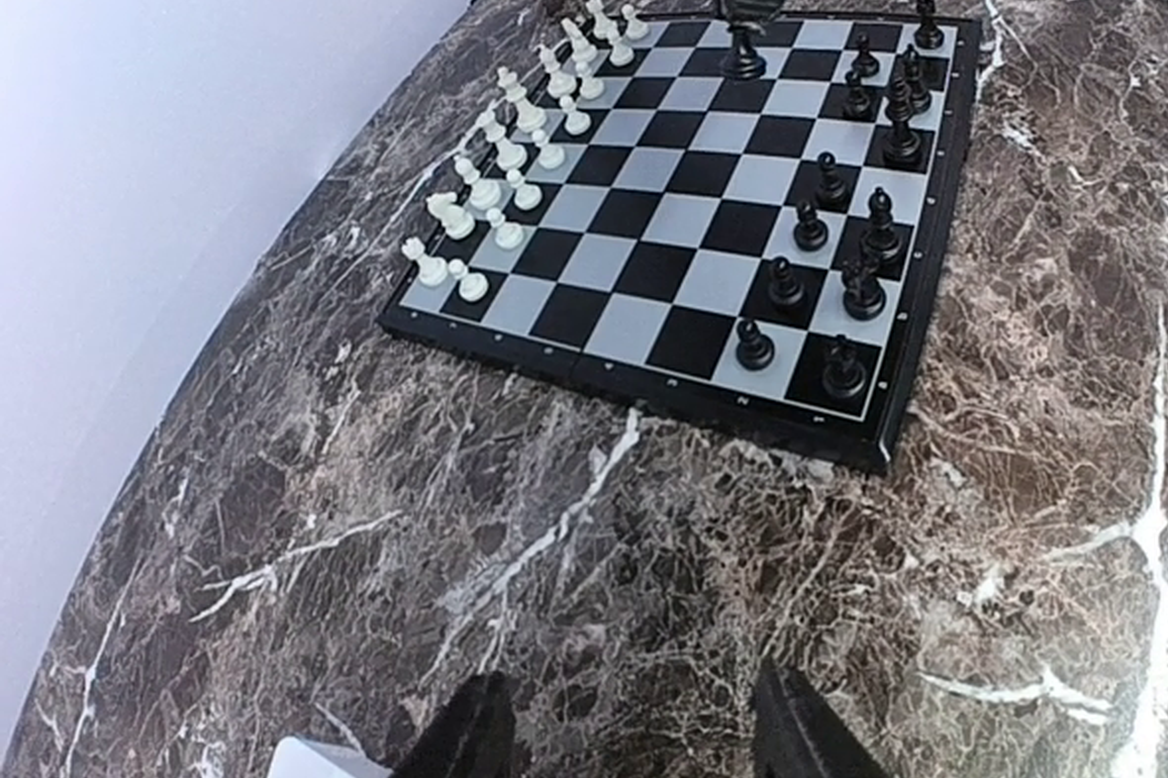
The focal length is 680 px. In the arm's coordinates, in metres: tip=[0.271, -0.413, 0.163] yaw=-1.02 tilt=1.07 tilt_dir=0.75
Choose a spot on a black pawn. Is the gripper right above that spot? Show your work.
Black pawn: at (755, 349)
Spot straight below the gripper: (779, 727)
Offset right in the picture ≈ 0.009 m (measured parallel to the ground, though from here the point appears left of the landing spot)
Offset up in the picture ≈ 0.140 m
Picture right, in the arm's axes = (cos(yaw), sin(yaw)) = (cos(-1.02), sin(-1.02)) = (0.523, -0.852)
Picture up, in the arm's axes = (-sin(yaw), cos(yaw)) = (0.852, 0.523)
Move = offset right × picture right + offset up × picture up = 0.009 × (0.523, -0.852) + 0.140 × (0.852, 0.523) = (0.124, 0.066) m
Goal = tip + move = (0.271, -0.413) + (0.124, 0.066) = (0.395, -0.347) m
Distance to move = √(0.124² + 0.066²) = 0.140 m
Lined up (within 0.02 m)? 0.140 ≥ 0.02, so no
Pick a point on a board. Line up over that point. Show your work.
Board: at (662, 220)
Spot straight below the gripper: (779, 727)
Offset right in the picture ≈ -0.027 m
Offset up in the picture ≈ 0.229 m
Picture right, in the arm's axes = (cos(yaw), sin(yaw)) = (cos(-1.02), sin(-1.02)) = (0.523, -0.852)
Picture up, in the arm's axes = (-sin(yaw), cos(yaw)) = (0.852, 0.523)
Move = offset right × picture right + offset up × picture up = -0.027 × (0.523, -0.852) + 0.229 × (0.852, 0.523) = (0.181, 0.143) m
Goal = tip + move = (0.271, -0.413) + (0.181, 0.143) = (0.452, -0.270) m
Distance to move = √(0.181² + 0.143²) = 0.231 m
Lined up before moving (within 0.02 m)? 0.231 ≥ 0.02, so no
